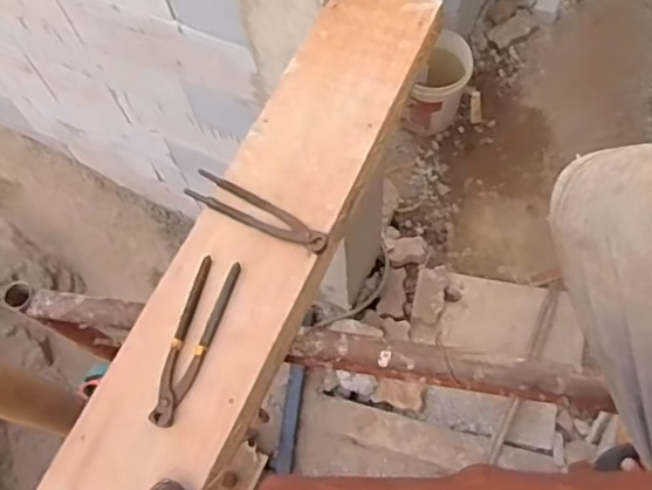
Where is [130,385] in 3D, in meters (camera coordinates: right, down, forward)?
(-0.245, 0.175, 0.817)

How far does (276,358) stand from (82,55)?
142.3cm

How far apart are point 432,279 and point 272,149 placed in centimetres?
199.4

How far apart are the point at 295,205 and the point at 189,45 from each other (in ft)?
2.754

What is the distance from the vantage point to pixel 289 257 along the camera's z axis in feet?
2.894

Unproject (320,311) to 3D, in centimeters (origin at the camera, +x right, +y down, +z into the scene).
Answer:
(-2.6, 28.8, 284.1)

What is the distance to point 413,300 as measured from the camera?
2.849 meters

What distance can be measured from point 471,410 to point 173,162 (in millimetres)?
1566

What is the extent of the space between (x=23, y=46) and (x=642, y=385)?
6.909 ft

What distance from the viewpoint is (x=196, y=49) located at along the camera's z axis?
1595 millimetres

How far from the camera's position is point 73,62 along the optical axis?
6.476ft

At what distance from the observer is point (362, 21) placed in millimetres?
1061

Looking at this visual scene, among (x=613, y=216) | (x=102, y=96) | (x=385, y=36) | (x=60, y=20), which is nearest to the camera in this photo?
(x=613, y=216)

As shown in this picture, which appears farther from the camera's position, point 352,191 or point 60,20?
point 60,20

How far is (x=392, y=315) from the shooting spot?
286.6 centimetres

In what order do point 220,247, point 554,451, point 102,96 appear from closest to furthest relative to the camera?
point 220,247
point 102,96
point 554,451

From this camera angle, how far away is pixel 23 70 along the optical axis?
2.226m

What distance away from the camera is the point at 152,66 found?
1.771m

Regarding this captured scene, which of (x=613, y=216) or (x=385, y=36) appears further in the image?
(x=385, y=36)

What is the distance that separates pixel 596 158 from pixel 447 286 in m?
2.413

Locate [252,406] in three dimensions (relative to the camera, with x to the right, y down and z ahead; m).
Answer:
(-0.094, 0.205, 0.830)

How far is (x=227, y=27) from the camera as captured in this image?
1.450 meters

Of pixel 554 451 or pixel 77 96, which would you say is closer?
pixel 77 96
